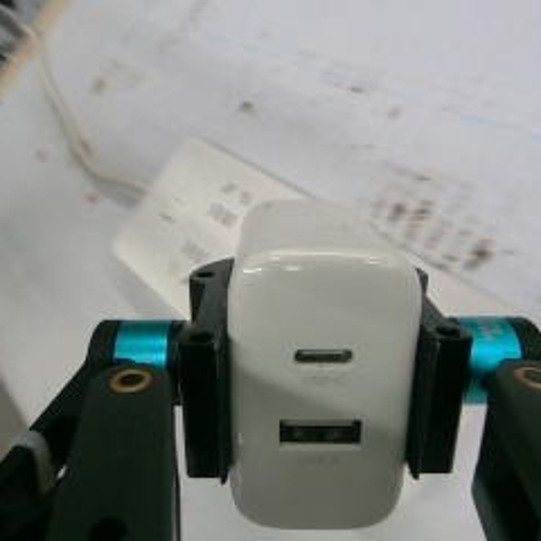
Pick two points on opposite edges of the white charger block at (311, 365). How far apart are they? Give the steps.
Physical size: about 3.0 cm
Edges: (231, 358), (413, 376)
Apparent size = sqrt((413 - 231)^2 + (376 - 358)^2) = 183 px
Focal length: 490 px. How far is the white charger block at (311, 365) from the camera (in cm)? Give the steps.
Distance = focal length * physical size / apparent size = 490 * 3.0 / 183 = 8.0 cm
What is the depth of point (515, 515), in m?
0.066
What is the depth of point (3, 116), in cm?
48.5
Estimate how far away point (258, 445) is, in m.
0.084
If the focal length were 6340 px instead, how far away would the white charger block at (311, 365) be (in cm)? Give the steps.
Distance = focal length * physical size / apparent size = 6340 * 3.0 / 183 = 103.9 cm
